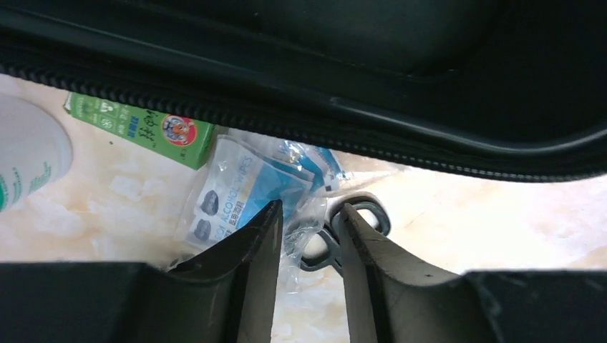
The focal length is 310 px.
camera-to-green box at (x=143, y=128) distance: 0.133 metres.
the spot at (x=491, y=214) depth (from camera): 0.176 metres.
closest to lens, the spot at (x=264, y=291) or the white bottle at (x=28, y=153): The spot at (x=264, y=291).
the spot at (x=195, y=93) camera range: 0.061 metres.
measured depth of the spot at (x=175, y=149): 0.139 metres.
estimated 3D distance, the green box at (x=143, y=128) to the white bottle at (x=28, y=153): 0.052 metres.
